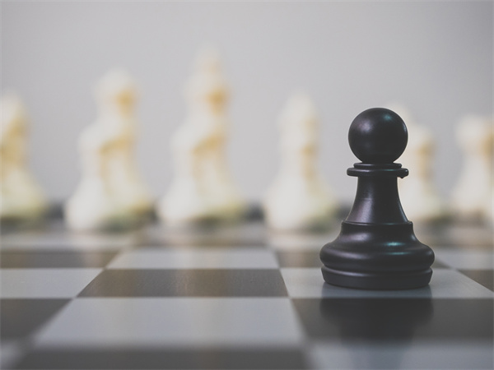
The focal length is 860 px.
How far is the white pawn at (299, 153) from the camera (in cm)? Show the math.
Edges: (292, 95), (319, 227)
Physical span ≈ 6.2 cm
Apparent span = √((319 - 292)² + (227 - 95)²) = 135 px
Depth = focal length × physical span / apparent span = 860 × 6.2 / 135 = 39.5 cm
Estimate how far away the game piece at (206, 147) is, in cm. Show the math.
Edges: (199, 54), (223, 218)
Physical span ≈ 7.6 cm
Apparent span = √((223 - 199)² + (218 - 54)²) = 166 px
Depth = focal length × physical span / apparent span = 860 × 7.6 / 166 = 39.4 cm
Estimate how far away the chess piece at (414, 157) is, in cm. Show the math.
Edges: (404, 107), (420, 222)
Physical span ≈ 5.4 cm
Apparent span = √((420 - 404)² + (222 - 107)²) = 116 px
Depth = focal length × physical span / apparent span = 860 × 5.4 / 116 = 40.0 cm
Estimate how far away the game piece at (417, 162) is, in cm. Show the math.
Edges: (402, 105), (417, 222)
Physical span ≈ 5.5 cm
Apparent span = √((417 - 402)² + (222 - 105)²) = 118 px
Depth = focal length × physical span / apparent span = 860 × 5.5 / 118 = 40.1 cm
